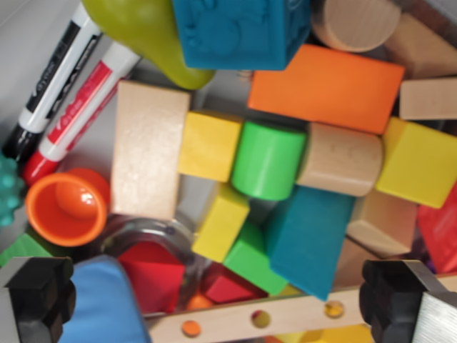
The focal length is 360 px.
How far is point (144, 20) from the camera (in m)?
0.187
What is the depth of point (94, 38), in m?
0.230
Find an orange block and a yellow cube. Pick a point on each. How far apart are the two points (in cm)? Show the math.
Orange block: at (327, 86), depth ≈ 22.8 cm
Yellow cube: at (419, 169), depth ≈ 22.4 cm
Difference across the image ≈ 7.6 cm
Depth difference = 22.8 - 22.4 = 0.4 cm
Distance = √(difference across the image² + depth difference²) = √(7.6² + 0.4²) = 7.6 cm
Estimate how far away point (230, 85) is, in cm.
24.9
